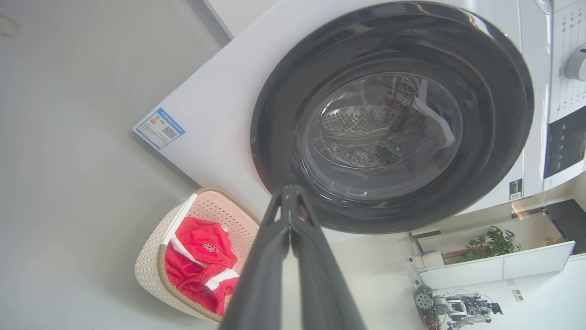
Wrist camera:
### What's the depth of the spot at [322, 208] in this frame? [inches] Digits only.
20.6

